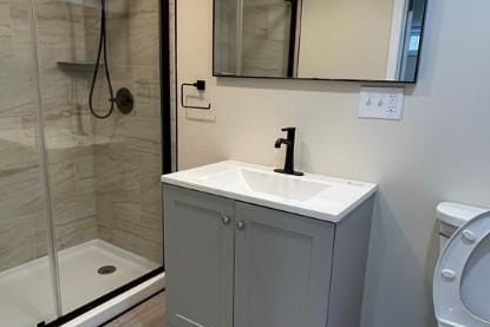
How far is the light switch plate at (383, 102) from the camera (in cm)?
152.2
